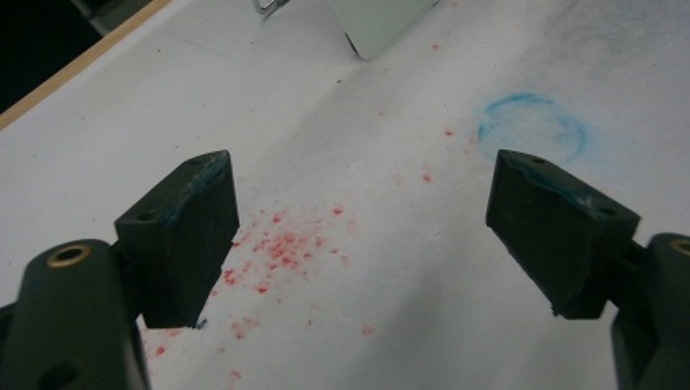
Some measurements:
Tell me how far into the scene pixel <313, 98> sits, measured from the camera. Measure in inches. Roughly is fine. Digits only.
9
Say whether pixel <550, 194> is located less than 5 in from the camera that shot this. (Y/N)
Y
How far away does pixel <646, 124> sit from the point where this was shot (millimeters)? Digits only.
155
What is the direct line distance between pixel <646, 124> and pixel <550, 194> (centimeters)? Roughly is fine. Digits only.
12
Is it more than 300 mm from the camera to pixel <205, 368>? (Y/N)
N
